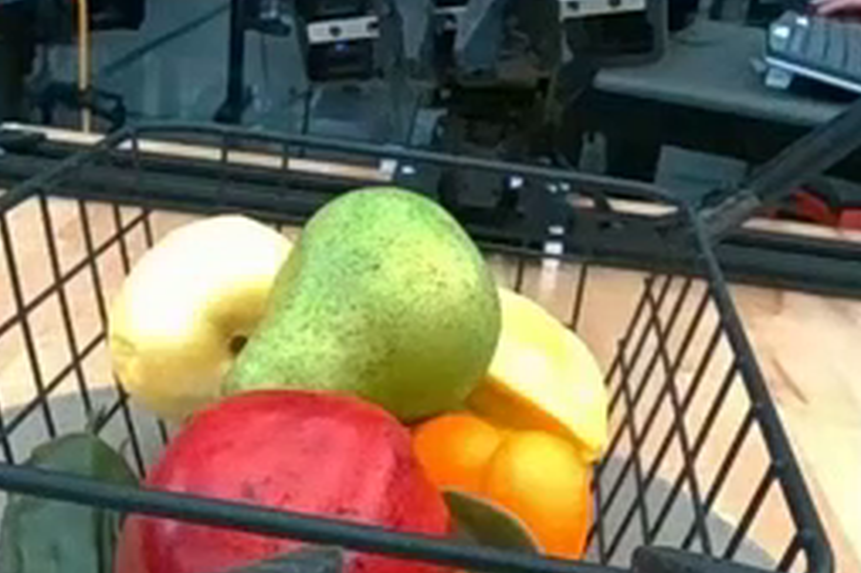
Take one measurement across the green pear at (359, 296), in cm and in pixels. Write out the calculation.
Real span ≈ 7.4 cm
Opposite edges: (277, 284), (501, 319)
Apparent span = √((501 − 277)² + (319 − 284)²) = 227 px
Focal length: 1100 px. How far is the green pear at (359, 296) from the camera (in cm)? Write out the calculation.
Distance from the camera = focal length × real span ÷ apparent span = 1100 × 7.4 ÷ 227 = 35.9 cm
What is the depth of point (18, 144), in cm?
85.3
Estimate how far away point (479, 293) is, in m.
0.352
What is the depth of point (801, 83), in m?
1.129
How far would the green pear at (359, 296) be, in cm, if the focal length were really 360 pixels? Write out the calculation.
Distance from the camera = focal length × real span ÷ apparent span = 360 × 7.4 ÷ 227 = 11.7 cm
